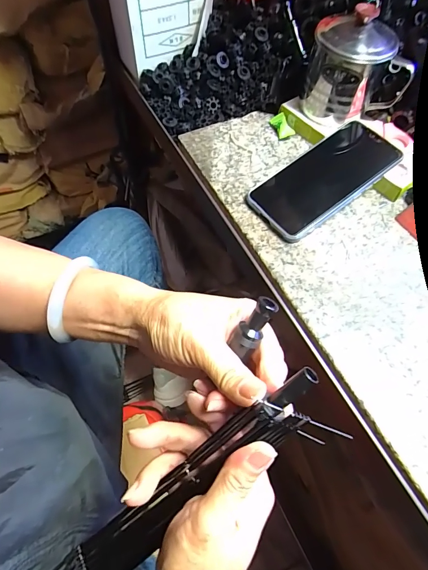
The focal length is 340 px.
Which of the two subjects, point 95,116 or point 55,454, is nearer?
point 55,454

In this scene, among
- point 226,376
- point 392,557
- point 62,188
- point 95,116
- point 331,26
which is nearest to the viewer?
point 226,376

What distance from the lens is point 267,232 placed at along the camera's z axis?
342 millimetres

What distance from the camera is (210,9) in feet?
1.50

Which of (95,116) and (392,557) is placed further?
(95,116)

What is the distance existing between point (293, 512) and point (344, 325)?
0.79m

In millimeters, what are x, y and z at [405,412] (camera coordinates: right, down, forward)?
(147, 97, 261)

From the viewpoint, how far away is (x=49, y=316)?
247 millimetres

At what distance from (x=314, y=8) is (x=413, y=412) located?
0.46m

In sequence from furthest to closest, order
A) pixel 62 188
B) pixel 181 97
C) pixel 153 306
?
pixel 62 188, pixel 181 97, pixel 153 306

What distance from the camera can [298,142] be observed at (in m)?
0.41

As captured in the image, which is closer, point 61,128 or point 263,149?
point 263,149

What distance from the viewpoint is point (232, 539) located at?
0.19 metres

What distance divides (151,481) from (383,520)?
0.81m

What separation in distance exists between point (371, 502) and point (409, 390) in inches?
27.97

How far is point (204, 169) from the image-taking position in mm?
386

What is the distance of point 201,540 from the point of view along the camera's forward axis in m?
0.18

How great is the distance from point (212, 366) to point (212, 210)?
0.65 m

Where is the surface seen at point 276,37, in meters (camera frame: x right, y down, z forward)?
(0.080, -0.316, 0.436)

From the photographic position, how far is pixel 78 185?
119.7 cm

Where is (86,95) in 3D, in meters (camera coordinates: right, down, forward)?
(-0.354, -0.524, 0.944)

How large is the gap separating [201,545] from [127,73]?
0.54m

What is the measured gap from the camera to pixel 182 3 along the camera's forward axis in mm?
431
